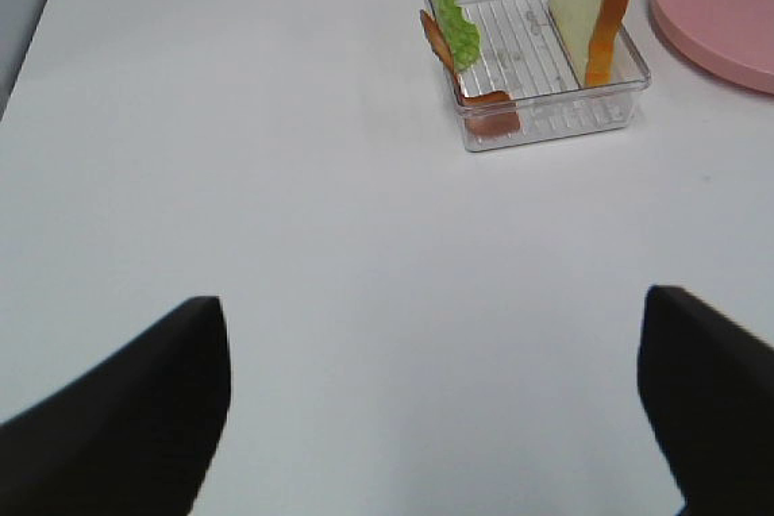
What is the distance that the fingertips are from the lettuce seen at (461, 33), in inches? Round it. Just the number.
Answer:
16
